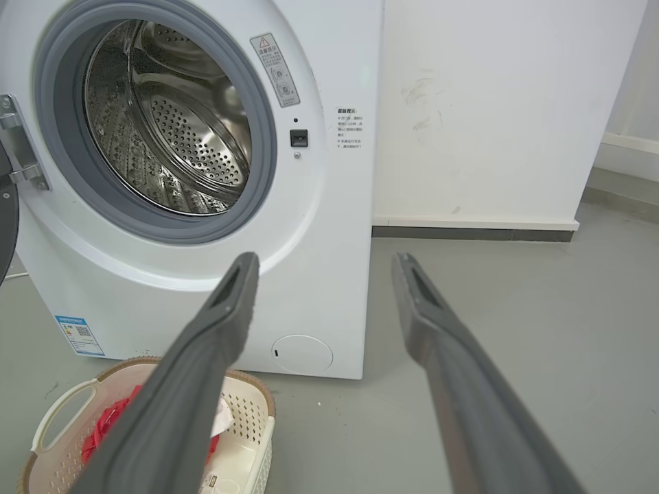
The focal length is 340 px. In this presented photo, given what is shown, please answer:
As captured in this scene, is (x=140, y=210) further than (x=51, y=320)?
No

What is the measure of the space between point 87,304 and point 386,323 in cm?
62.3

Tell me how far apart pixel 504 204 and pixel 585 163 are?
230mm

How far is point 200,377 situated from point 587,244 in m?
1.310

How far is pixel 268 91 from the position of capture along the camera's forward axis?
407mm

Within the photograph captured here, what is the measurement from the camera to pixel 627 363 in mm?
702

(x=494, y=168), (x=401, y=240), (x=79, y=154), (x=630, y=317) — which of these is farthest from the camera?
(x=401, y=240)

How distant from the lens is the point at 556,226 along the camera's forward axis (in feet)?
3.489

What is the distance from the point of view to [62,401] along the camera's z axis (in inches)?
17.88

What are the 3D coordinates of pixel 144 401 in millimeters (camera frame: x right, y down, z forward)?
(-36, 30, 64)

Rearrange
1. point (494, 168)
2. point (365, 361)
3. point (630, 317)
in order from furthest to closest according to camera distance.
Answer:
point (494, 168) > point (630, 317) > point (365, 361)

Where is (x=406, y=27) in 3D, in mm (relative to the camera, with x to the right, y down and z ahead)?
(187, -540, 835)

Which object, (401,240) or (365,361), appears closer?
(365,361)

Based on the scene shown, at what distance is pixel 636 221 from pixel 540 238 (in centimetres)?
42.6

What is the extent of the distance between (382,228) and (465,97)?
1.464ft

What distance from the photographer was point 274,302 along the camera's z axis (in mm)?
558

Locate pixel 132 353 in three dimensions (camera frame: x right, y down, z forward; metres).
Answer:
(-0.398, 0.216, 0.670)

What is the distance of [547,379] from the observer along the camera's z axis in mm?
677

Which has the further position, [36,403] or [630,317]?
[630,317]

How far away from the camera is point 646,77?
1186mm

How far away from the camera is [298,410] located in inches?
24.93

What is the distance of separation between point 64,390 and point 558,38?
53.39 inches

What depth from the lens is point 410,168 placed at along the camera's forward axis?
102.3 cm
